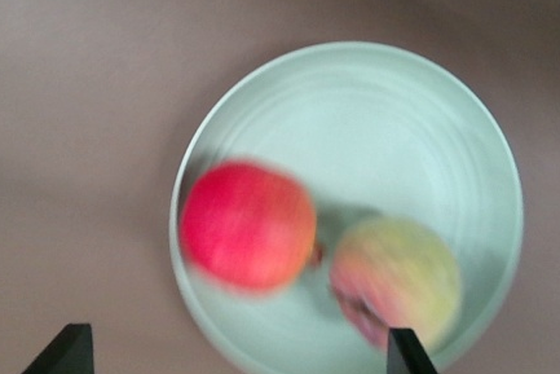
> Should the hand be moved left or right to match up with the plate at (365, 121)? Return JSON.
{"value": "right"}
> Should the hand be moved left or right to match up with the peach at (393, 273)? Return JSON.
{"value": "right"}
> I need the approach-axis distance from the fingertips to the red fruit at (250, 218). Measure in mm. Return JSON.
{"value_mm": 105}
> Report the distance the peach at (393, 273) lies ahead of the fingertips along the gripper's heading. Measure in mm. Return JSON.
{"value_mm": 115}
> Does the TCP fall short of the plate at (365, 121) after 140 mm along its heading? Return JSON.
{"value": true}
